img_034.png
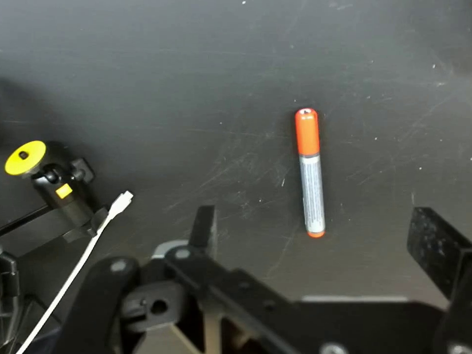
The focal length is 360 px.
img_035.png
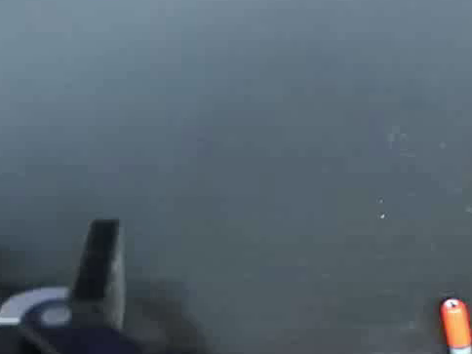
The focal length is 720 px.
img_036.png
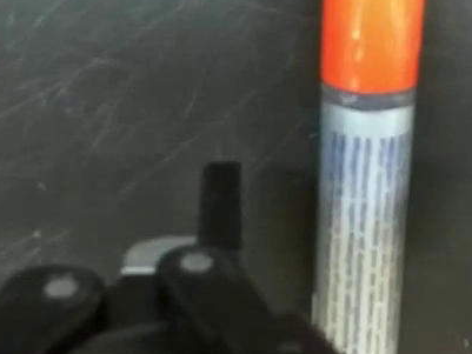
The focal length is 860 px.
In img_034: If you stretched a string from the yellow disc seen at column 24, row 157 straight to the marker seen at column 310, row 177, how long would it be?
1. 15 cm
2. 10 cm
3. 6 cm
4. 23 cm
4
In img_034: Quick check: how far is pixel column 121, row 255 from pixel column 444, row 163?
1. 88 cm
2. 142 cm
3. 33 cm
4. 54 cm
3
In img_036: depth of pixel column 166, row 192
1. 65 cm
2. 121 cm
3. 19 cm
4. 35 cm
3
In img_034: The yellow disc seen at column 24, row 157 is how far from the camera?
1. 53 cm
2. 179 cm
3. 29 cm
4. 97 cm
3
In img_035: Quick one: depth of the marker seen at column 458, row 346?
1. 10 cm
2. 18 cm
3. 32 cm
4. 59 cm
4
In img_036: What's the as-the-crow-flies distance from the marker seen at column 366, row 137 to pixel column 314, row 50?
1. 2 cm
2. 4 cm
1
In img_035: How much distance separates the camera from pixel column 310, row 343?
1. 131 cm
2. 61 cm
2
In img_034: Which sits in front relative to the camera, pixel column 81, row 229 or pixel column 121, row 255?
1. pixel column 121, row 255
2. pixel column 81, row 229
2
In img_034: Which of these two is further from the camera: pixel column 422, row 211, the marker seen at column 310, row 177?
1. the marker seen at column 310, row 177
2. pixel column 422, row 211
1
